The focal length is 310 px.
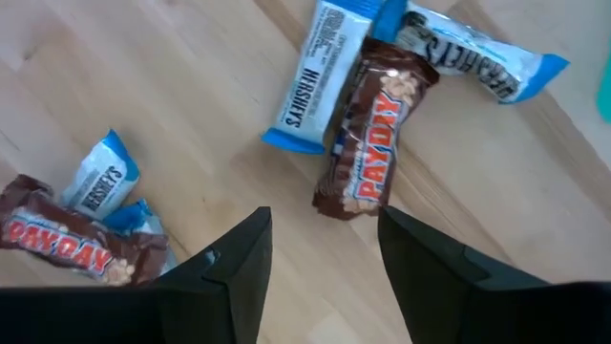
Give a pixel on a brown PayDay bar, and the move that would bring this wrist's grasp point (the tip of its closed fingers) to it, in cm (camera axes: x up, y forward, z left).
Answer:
[375, 143], offset (3.2, 4.5, -2.5)

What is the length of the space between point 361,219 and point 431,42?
0.334ft

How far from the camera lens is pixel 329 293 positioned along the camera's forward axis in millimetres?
195

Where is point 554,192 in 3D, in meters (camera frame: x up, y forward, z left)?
(-0.013, 0.176, -0.143)

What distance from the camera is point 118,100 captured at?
18.1 centimetres

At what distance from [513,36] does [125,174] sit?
22.4 cm

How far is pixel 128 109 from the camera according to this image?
0.181m

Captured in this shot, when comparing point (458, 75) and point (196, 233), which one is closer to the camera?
point (458, 75)

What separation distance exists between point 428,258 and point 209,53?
155 mm

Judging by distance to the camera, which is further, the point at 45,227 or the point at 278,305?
the point at 278,305

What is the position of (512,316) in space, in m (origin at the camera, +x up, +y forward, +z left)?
(-0.024, 0.050, -0.034)

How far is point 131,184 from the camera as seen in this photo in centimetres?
17.9

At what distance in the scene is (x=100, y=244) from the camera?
6.43 inches

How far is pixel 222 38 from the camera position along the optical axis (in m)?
0.172

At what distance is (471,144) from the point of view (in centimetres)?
17.4

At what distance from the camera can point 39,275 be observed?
0.671ft

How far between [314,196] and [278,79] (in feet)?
0.225
